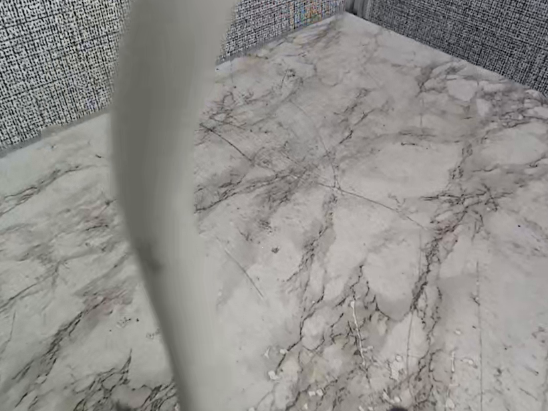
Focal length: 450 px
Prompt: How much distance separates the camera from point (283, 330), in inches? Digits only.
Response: 13.3

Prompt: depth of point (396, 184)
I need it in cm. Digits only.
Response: 45.6

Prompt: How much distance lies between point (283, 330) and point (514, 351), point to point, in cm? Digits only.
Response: 16.8

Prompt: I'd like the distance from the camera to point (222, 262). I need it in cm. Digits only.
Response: 37.5

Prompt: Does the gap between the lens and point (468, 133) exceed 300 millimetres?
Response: Yes.

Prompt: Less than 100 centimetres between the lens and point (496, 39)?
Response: Yes.

